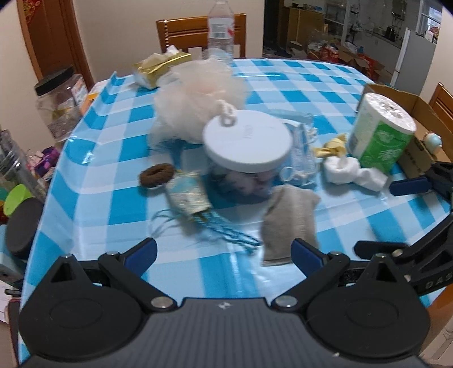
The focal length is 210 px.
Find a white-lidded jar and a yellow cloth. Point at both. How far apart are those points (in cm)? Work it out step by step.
White-lidded jar: at (247, 151), depth ≈ 21.0 cm
Yellow cloth: at (335, 147), depth ≈ 27.3 cm
Gap across the image ≈ 14.0 cm
Depth gap = 27.3 - 21.0 = 6.3 cm
Straight-line distance = sqrt(gap across the image^2 + depth gap^2) = sqrt(14.0^2 + 6.3^2) = 15.4 cm
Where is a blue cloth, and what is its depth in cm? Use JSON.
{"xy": [98, 210], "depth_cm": 25.0}
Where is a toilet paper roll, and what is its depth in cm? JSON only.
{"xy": [382, 130], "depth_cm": 23.0}
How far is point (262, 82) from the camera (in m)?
0.465
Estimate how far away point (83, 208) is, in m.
0.249
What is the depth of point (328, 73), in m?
0.548
